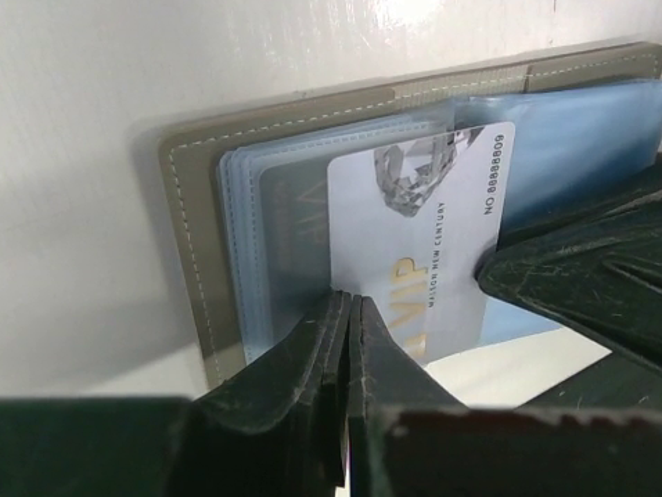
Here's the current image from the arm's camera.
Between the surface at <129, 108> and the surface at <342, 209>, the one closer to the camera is the surface at <129, 108>.
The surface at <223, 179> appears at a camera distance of 12 cm.
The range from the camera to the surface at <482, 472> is 3 cm.
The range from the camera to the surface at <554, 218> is 16 cm.
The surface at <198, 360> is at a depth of 15 cm.
